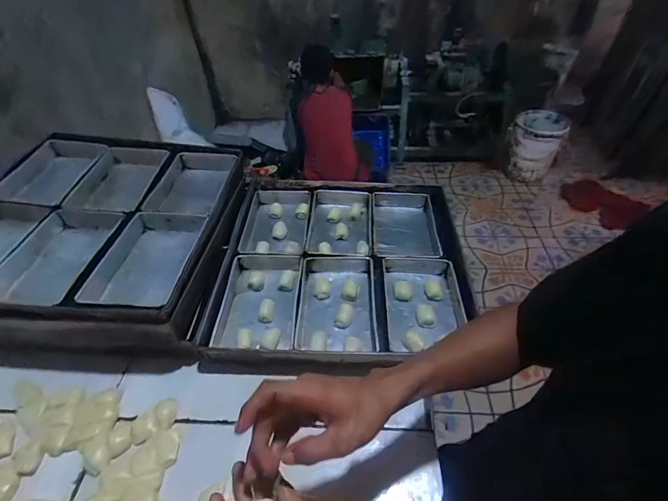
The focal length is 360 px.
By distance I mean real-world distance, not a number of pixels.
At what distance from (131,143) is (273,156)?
78.84 inches

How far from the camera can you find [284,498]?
0.326 meters

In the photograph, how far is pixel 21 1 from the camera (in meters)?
1.388

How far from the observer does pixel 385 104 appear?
254.9 cm

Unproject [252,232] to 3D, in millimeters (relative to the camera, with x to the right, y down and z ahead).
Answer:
(-195, -42, 853)

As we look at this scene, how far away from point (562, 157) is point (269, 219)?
2272mm

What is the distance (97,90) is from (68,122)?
7.85 inches

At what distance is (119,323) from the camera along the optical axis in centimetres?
53.3

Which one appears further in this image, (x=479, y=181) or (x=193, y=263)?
(x=479, y=181)

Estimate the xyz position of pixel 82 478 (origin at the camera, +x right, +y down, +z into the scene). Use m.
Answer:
(-0.350, 0.316, 0.497)

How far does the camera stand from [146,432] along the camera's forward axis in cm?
53.3

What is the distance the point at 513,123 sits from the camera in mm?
2503

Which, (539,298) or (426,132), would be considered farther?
(426,132)

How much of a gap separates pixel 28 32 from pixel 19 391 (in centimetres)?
151.2

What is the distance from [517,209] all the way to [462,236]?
1.467 feet

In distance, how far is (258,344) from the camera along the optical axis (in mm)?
631

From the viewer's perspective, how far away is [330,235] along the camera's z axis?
836 mm

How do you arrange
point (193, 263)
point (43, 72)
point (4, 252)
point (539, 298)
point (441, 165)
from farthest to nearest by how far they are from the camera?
point (441, 165), point (43, 72), point (4, 252), point (193, 263), point (539, 298)

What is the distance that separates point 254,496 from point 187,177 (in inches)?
27.55

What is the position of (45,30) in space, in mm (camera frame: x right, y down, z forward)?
(-1159, -883, 1437)

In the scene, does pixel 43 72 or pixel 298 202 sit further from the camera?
pixel 43 72

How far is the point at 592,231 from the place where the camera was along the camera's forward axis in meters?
2.123

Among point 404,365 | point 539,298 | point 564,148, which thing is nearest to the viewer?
point 404,365
